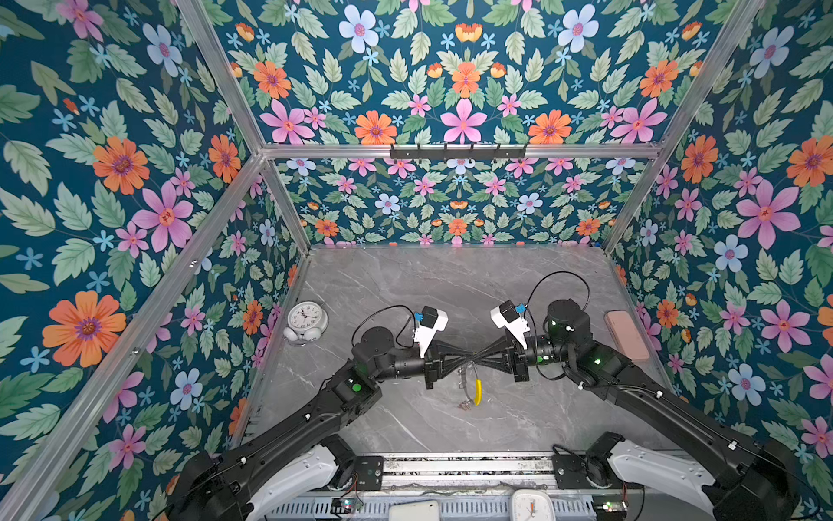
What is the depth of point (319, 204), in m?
1.116
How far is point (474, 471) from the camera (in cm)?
76.7
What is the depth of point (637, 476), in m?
0.590
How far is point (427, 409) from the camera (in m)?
0.857
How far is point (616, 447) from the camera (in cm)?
64.9
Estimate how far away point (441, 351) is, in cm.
60.8
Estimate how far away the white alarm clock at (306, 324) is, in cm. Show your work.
Opposite edges: (299, 345), (314, 302)
Actual size ≈ 13.7 cm
Apparent size = √((314 - 299)² + (345 - 302)²) = 46 px
Focal length ≈ 320 px
Depth = focal length · actual size / apparent size = 320 · 13.7 / 46 = 95.3 cm
